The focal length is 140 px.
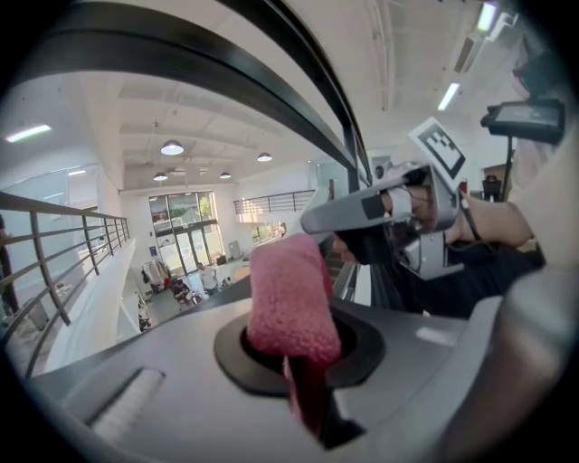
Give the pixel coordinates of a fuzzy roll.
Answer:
(289,298)

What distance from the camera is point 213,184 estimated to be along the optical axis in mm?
6274

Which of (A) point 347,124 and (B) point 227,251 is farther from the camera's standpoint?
(B) point 227,251

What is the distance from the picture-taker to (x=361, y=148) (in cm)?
69.6

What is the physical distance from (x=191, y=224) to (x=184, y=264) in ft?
6.713

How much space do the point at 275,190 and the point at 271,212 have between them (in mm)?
1058

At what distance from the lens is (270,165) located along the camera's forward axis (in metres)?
6.023

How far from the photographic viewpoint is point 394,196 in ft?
0.353

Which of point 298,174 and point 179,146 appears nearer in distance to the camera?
point 179,146

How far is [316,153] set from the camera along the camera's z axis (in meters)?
5.183

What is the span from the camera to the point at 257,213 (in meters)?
6.752

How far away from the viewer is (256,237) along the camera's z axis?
25.932 feet

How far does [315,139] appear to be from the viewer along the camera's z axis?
21.5 cm

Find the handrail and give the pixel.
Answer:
(80, 214)

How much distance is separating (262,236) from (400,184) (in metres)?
7.799

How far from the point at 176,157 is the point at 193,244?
163.63 inches

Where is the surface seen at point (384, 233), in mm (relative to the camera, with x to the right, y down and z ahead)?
(106, 9, 136)

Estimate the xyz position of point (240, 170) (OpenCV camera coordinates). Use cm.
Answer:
(-259.4, -284.8, 647.8)
